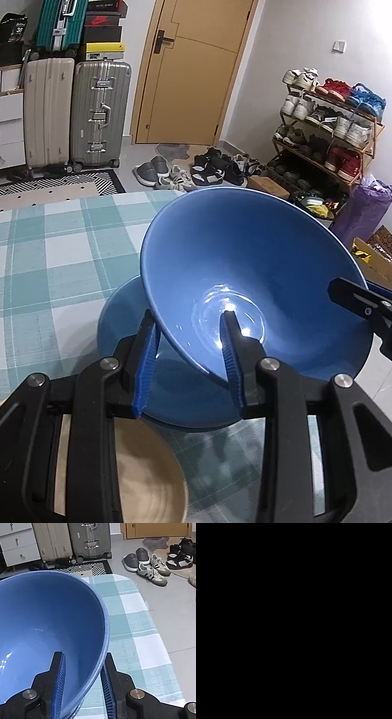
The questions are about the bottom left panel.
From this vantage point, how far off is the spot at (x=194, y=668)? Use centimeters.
approximately 88.1 cm

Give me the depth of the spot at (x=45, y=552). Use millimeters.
approximately 1763 mm

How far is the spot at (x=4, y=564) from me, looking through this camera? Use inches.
approximately 75.1 in

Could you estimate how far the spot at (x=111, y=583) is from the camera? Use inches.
approximately 23.1 in

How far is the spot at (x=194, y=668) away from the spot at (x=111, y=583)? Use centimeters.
approximately 66.4 cm

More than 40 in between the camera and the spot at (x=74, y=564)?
yes

